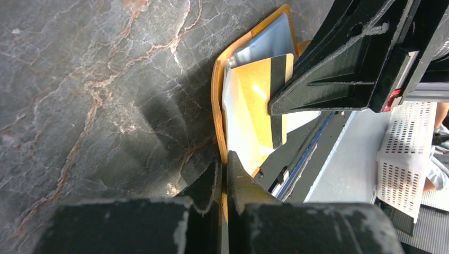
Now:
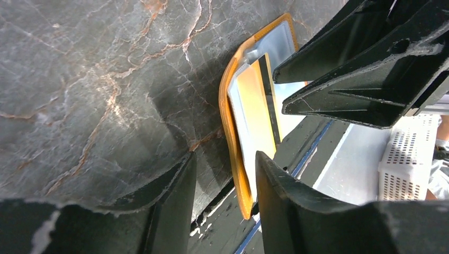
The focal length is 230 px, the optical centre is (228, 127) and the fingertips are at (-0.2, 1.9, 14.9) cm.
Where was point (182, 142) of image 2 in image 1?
[175, 152]
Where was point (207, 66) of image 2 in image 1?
[199, 67]
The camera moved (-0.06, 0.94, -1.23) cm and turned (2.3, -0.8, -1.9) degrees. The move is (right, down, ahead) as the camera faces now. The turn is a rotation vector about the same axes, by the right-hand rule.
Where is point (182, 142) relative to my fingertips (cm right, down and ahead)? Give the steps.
Same point in image 1: (175, 152)
Lens distortion: small
Corrected for the turn = (175, 152) rotated by (-2.3, 0.8, 1.9) degrees = (177, 160)
Disparity in y = 160 − 142 = 18 px
Pixels from centre = 160 − 127 = 33 px
Depth = (focal length × move down − pixels from centre × move ahead) ÷ disparity = (230 × 0.94 − 33 × (-1.23)) ÷ 18 = (216.2 − (-40.59)) ÷ 18 = 256.79 ÷ 18 = 14.3 cm
Right of the camera = (x − centre x) × depth ÷ focal length = (182 − 228) × 14.3 ÷ 230 = -2.9 cm
Down from the camera = (y − centre y) × depth ÷ focal length = (142 − 127) × 14.3 ÷ 230 = 0.9 cm
From the fingertips = (right, down, depth) − fingertips = (-2.9, 0.9, 14.3) − (-0.2, 1.9, 14.9) = (-2.7, -1.0, -0.6) cm
If I closed now, would that point be between the fingertips? maybe
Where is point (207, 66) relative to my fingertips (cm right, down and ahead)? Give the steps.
Same point in image 1: (199, 67)
Lens distortion: small
Corrected for the turn = (199, 67) rotated by (-2.3, 0.8, 1.9) degrees = (204, 76)
Disparity in y = 76 − 66 = 10 px
Pixels from centre = 76 − 127 = -51 px
Depth = (focal length × move down − pixels from centre × move ahead) ÷ disparity = (230 × 0.94 − (-51) × (-1.23)) ÷ 10 = (216.2 − 62.73) ÷ 10 = 153.47 ÷ 10 = 15.3 cm
Right of the camera = (x − centre x) × depth ÷ focal length = (207 − 228) × 15.3 ÷ 230 = -1.4 cm
Down from the camera = (y − centre y) × depth ÷ focal length = (66 − 127) × 15.3 ÷ 230 = -4.1 cm
From the fingertips = (right, down, depth) − fingertips = (-1.4, -4.1, 15.3) − (-0.2, 1.9, 14.9) = (-1.2, -6.0, 0.4) cm
If I closed now, would that point be between the fingertips? no
